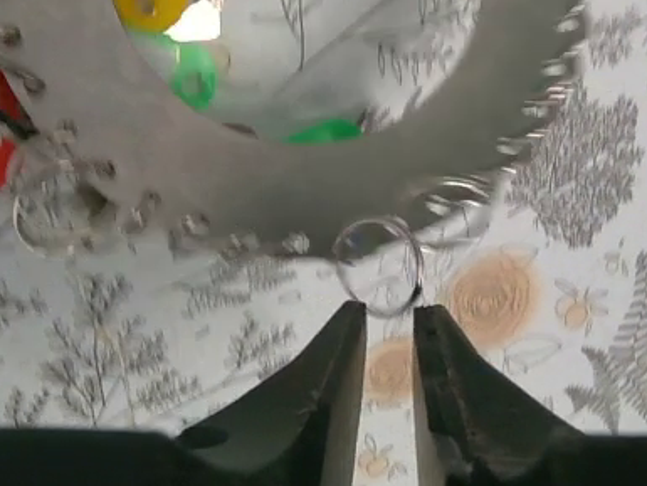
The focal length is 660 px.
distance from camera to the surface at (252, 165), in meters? Along the camera's viewing axis, the surface at (252, 165) is 0.155 m out.
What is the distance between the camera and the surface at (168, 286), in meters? In this image, the depth of the surface at (168, 286) is roughly 0.204 m.
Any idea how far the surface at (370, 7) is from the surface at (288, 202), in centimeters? The direct distance between the surface at (370, 7) and the surface at (288, 202) works out to 7.2 cm.
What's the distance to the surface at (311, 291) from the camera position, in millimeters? Along the camera's viewing axis, the surface at (311, 291) is 217 mm out.
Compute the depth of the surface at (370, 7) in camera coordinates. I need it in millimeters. The depth of the surface at (370, 7) is 190 mm.
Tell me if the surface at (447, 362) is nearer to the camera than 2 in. No
